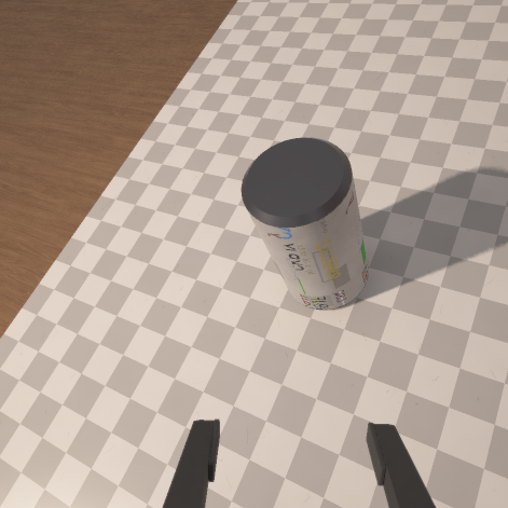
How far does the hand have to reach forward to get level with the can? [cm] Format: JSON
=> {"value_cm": 13.1}
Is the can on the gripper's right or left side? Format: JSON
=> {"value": "right"}
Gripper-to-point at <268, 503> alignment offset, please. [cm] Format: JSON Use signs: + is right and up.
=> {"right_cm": -0.7, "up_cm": -15.7}
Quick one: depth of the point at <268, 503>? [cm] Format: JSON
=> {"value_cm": 29.6}
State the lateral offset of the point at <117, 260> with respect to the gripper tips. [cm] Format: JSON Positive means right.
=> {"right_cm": -14.9}
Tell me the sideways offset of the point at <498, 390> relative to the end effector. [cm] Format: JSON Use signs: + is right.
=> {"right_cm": 13.8}
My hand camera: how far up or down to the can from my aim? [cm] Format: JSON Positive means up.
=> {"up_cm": 2.3}
